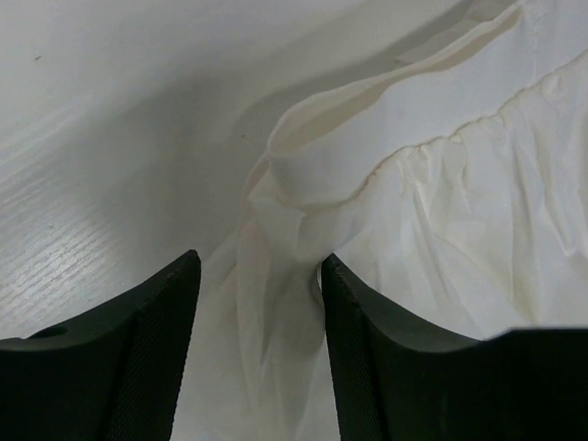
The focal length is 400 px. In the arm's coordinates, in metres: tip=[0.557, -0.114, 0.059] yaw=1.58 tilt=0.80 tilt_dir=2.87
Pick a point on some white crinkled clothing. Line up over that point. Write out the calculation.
White crinkled clothing: at (444, 172)
Where the gripper would land: (257, 257)
Error right in the picture ~ 0.090 m
Error up in the picture ~ 0.031 m
Picture right, in the arm's axes = (cos(yaw), sin(yaw)) = (cos(1.58), sin(1.58)) = (-0.009, 1.000)
Picture up, in the arm's axes = (-sin(yaw), cos(yaw)) = (-1.000, -0.009)
Move = error right * picture right + error up * picture up = 0.090 * (-0.009, 1.000) + 0.031 * (-1.000, -0.009) = (-0.032, 0.090) m
New position = tip + move = (0.557, -0.114) + (-0.032, 0.090) = (0.525, -0.024) m
Distance to move = sqrt((-0.032)**2 + 0.090**2) = 0.096 m
Lined up before the move (within 0.02 m)? 0.096 >= 0.02, so no
